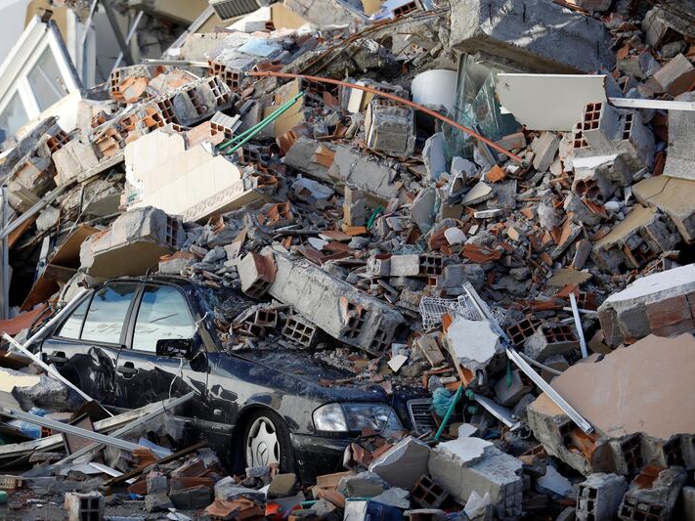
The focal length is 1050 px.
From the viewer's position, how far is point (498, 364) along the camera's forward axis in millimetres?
7500

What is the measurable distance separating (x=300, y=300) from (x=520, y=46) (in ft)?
12.3

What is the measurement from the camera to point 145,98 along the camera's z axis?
13.2 metres

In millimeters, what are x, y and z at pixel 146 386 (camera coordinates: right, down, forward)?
(-1508, 944, 7828)

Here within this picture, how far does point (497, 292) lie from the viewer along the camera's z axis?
8.71 meters

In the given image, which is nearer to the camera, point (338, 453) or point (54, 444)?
point (338, 453)

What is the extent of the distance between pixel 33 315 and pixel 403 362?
4858 millimetres

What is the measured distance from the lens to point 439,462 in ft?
20.9

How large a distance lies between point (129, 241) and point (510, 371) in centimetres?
389

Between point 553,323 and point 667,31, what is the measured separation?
4.32 m

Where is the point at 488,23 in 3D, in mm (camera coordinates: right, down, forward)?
(1387, -2331, 10348)

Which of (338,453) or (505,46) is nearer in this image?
(338,453)

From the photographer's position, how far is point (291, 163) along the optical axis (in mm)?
11071

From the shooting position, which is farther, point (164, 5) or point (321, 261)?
point (164, 5)

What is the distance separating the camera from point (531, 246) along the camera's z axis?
9.04 meters

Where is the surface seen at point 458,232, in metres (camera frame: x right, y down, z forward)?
(0.98, -0.25, 9.20)

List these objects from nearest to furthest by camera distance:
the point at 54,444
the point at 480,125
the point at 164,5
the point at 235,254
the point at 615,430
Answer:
the point at 615,430 → the point at 54,444 → the point at 235,254 → the point at 480,125 → the point at 164,5

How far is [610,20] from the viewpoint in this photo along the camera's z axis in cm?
1143

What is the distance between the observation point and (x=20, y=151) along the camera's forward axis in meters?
13.6

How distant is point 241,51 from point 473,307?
20.7ft

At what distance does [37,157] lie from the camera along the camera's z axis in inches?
498

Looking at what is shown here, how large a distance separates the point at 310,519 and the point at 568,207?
171 inches

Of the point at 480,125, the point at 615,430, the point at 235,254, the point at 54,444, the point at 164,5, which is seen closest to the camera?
the point at 615,430
